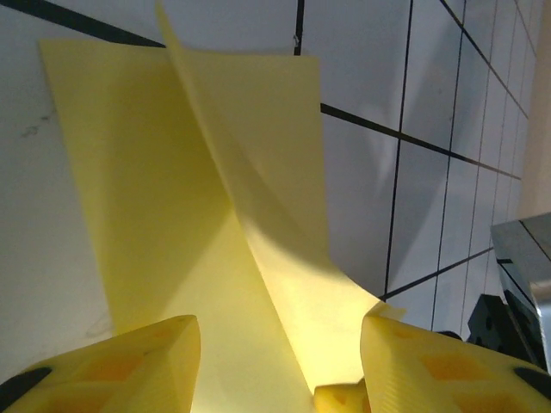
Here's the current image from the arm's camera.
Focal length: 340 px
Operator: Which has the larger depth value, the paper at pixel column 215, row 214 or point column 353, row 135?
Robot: point column 353, row 135
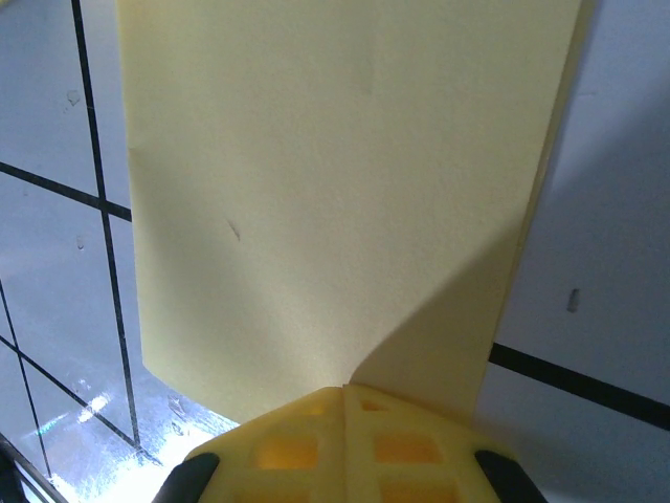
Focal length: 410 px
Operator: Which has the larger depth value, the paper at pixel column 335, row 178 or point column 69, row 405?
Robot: point column 69, row 405
